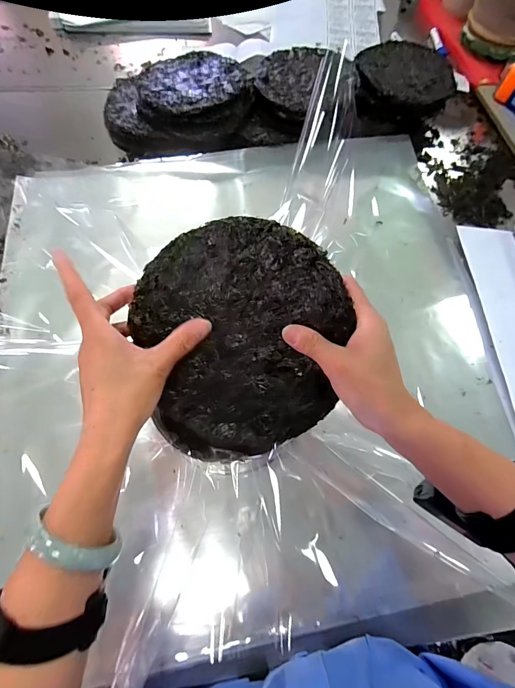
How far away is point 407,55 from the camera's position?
0.712 metres

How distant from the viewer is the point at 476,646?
29.28 inches

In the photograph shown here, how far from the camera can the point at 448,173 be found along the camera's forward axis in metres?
0.697

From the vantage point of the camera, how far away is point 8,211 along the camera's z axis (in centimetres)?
59.7

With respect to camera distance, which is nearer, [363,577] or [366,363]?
[366,363]

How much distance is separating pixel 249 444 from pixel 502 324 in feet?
1.463

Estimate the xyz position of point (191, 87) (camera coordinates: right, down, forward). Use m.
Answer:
(-0.120, -0.467, 0.639)

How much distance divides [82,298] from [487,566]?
1.493 feet

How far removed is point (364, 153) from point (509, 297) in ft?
1.190

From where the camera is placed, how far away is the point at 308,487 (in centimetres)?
43.7

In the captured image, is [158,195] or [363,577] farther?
[158,195]

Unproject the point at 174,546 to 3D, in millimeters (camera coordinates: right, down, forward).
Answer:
(-103, 253, 437)

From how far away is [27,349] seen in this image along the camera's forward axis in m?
0.439

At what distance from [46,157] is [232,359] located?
2.050ft

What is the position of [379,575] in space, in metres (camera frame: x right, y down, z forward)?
(0.137, 0.260, 0.393)

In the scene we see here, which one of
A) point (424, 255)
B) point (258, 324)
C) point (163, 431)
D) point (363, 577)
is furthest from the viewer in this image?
point (424, 255)

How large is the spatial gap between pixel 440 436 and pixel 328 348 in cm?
10.6

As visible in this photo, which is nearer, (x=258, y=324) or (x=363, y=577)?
(x=258, y=324)

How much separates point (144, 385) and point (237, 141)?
555mm

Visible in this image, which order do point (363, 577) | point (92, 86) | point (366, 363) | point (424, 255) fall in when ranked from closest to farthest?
point (366, 363), point (363, 577), point (424, 255), point (92, 86)

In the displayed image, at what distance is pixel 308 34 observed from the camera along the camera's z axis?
88.5 centimetres

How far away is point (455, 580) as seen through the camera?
0.361m

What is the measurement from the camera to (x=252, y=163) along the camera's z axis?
2.205ft
